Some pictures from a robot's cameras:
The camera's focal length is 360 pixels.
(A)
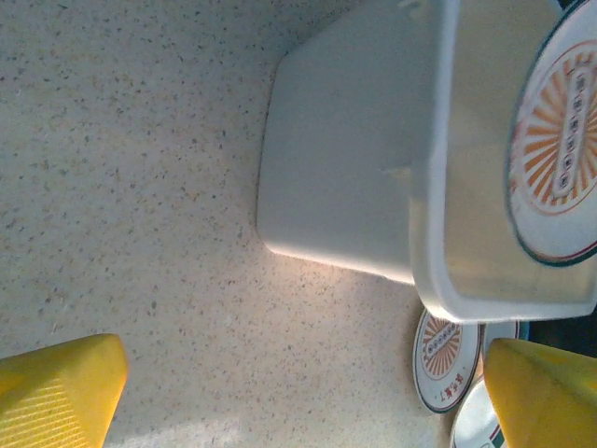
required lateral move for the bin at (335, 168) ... right
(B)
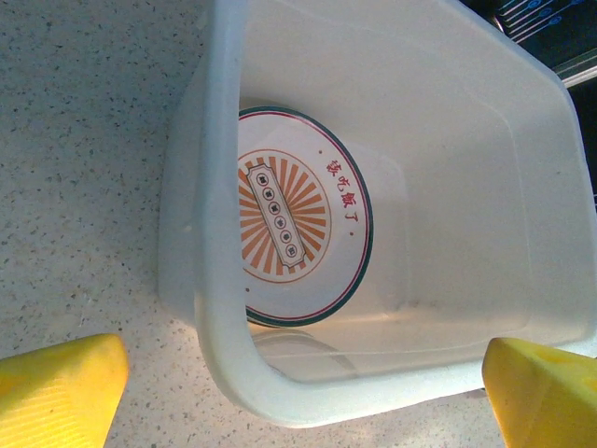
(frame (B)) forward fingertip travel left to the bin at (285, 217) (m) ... 0.21
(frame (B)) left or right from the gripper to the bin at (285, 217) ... left
